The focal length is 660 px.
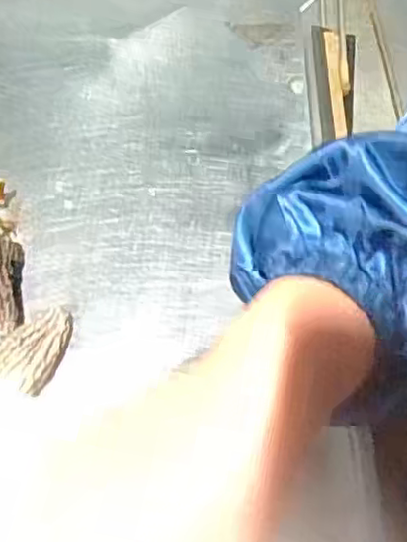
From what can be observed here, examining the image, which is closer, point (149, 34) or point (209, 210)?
point (209, 210)

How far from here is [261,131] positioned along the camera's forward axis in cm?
47.7

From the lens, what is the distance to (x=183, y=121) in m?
0.485

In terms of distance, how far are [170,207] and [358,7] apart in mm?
1282

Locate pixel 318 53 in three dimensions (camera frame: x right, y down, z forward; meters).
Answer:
(0.260, -0.492, 1.438)

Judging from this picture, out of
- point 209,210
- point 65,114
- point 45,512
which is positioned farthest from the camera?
point 65,114

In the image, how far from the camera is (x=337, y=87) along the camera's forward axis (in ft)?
4.674

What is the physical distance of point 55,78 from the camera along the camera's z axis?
517 mm

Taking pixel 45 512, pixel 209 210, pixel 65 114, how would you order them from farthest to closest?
1. pixel 65 114
2. pixel 209 210
3. pixel 45 512

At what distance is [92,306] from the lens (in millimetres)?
411

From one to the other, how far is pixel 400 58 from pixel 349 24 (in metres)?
0.153

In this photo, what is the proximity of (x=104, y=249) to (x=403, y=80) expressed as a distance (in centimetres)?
121.8

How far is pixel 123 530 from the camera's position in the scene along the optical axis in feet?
0.784

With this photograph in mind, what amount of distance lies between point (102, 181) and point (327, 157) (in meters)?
0.198

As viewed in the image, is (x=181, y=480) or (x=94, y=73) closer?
(x=181, y=480)

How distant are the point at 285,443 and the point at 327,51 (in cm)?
131.0

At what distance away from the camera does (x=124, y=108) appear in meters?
0.494

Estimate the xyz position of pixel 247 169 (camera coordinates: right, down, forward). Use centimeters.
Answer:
(3.1, -7.1, 45.9)

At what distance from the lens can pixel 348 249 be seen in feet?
0.937

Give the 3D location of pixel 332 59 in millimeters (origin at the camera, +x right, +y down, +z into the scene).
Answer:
(287, -472, 1418)

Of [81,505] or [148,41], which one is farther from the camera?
[148,41]

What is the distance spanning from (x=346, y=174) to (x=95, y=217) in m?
0.204

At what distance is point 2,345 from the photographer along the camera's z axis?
381 millimetres
